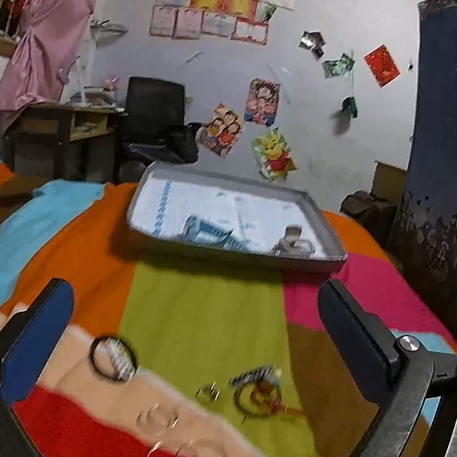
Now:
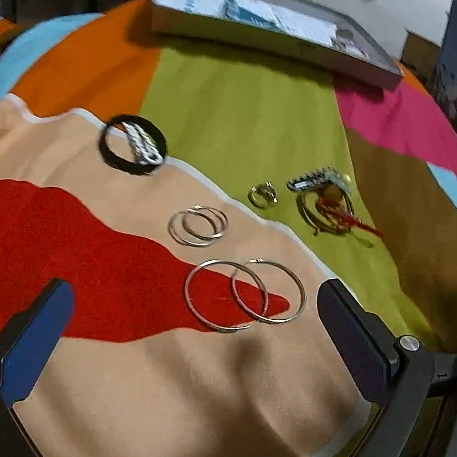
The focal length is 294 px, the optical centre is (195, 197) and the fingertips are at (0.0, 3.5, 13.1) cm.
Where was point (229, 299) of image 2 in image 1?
out of view
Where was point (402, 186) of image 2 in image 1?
[335, 363]
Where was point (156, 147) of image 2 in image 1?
[130, 360]
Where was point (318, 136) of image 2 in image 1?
[261, 336]
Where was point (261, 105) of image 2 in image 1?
[216, 314]
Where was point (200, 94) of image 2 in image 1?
[166, 309]
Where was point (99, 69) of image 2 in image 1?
[87, 285]
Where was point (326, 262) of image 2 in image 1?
[249, 441]
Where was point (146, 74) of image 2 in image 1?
[123, 291]
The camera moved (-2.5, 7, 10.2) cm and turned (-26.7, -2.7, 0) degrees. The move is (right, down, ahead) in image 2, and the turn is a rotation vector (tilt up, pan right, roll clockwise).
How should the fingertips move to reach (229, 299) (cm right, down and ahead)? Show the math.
Same point in image 1: out of view, so can't triangulate
Estimated depth ≈ 14.6 cm
Right of the camera ≈ 1.7 cm
Down from the camera ≈ 5.3 cm
From the fingertips = (right, down, depth) − fingertips = (1.7, 5.3, 14.6) − (0.0, 3.5, 13.1) = (1.7, 1.8, 1.5) cm
If I closed now, would that point be between the fingertips? no
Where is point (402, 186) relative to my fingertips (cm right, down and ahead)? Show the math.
Same point in image 1: (335, 363)
Lens distortion: too large to triangulate
Estimated depth ≈ 26.0 cm
Right of the camera ≈ 22.4 cm
Down from the camera ≈ -1.2 cm
From the fingertips = (right, down, depth) − fingertips = (22.4, -1.2, 26.0) − (0.0, 3.5, 13.1) = (22.4, -4.7, 12.9) cm
If I closed now, would that point be between the fingertips? no
